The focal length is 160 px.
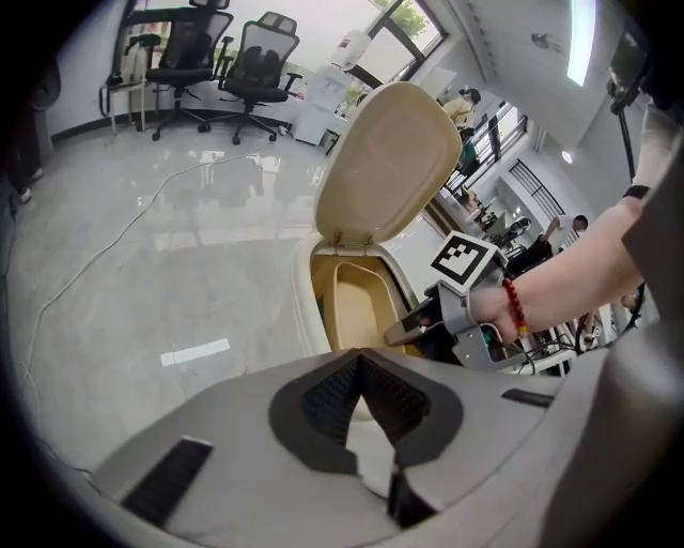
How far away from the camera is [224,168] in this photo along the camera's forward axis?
2.352 ft

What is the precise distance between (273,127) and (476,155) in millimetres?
4282

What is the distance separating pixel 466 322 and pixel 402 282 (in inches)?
6.47

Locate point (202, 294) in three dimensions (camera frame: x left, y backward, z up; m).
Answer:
(0.473, -0.412, -0.082)

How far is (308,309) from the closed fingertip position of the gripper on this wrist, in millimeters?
92

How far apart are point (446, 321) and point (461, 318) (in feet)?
0.05

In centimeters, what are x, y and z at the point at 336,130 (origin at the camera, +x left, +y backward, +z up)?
(15.6, -158.0, 167.3)

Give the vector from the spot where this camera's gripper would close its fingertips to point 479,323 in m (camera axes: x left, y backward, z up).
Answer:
(-0.134, -0.034, -0.006)

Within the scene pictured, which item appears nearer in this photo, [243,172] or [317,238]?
[317,238]

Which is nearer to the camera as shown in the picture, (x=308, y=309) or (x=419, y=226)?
(x=308, y=309)

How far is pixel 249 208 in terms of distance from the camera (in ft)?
2.22

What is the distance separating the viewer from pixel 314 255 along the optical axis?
242mm

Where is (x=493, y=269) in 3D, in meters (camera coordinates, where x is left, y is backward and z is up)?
(-0.187, -0.168, 0.000)

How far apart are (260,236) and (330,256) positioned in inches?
20.78

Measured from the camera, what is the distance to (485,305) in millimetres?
141

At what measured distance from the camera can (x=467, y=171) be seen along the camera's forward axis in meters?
3.06

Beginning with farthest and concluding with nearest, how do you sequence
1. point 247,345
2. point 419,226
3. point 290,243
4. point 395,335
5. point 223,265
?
point 419,226 > point 290,243 > point 223,265 > point 247,345 > point 395,335

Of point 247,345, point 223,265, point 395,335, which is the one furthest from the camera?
point 223,265

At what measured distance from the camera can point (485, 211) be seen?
4.27m

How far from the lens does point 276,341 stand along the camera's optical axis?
1.534 ft

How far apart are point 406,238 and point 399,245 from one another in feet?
0.65

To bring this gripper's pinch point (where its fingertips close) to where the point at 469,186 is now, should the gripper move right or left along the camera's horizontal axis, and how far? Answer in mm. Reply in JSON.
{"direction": "right", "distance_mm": 3881}

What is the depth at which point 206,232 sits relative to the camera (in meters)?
0.51

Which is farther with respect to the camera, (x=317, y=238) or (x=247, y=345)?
(x=247, y=345)

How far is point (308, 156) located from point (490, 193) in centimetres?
588.2

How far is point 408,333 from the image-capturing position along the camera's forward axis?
0.20m

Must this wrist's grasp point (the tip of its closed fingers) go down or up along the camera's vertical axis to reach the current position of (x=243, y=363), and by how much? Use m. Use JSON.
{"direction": "down", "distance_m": 0.225}
